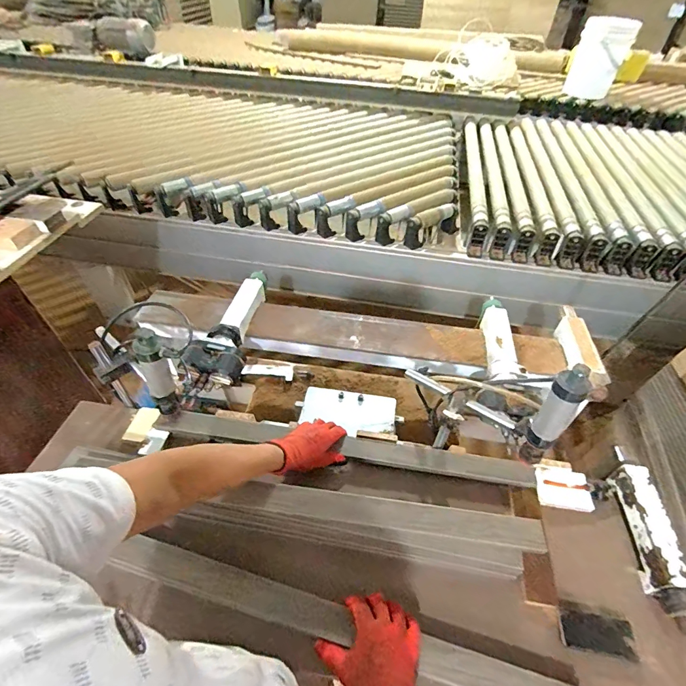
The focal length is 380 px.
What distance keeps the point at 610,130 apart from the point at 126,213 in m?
2.52

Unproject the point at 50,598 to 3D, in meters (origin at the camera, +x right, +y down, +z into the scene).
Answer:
(-0.173, 0.151, 0.225)

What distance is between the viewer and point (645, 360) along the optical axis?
159.7 centimetres

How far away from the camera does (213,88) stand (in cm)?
213.4

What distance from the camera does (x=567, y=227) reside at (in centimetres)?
133.4

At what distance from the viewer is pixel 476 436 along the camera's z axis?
4.058 feet

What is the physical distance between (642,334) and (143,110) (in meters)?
2.86

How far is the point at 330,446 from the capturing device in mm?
737

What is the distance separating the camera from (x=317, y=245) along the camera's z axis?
146.1 cm

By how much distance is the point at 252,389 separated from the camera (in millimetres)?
1227

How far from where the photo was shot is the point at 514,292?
143.4 cm

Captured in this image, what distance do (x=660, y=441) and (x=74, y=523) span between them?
1466 millimetres

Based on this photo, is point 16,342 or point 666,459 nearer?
point 16,342

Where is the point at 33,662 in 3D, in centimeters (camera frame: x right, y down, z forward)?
(-15.4, 15.9, 19.0)

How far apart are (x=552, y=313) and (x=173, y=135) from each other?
7.590 ft

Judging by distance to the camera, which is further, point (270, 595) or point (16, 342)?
point (16, 342)

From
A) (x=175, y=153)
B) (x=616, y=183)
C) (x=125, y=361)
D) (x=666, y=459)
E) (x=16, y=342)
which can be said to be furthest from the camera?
(x=175, y=153)

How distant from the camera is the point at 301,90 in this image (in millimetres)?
2189

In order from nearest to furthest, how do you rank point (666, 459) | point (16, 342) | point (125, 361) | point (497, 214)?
1. point (125, 361)
2. point (16, 342)
3. point (666, 459)
4. point (497, 214)

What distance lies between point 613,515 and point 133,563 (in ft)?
2.80

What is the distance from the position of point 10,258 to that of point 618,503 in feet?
4.75

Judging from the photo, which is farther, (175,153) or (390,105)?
(175,153)

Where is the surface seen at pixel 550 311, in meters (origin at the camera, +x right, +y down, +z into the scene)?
(0.800, -0.120, 1.468)
